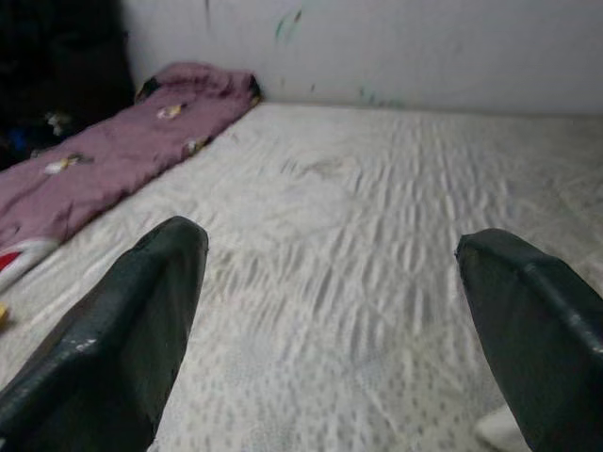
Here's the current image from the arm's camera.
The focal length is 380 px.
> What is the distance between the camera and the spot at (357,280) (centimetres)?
61.1
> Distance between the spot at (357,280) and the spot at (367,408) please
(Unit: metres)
0.212
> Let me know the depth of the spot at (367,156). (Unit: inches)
39.2
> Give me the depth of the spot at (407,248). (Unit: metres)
0.681
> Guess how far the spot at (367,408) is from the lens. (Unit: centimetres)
43.7
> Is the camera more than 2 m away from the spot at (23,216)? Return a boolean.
false
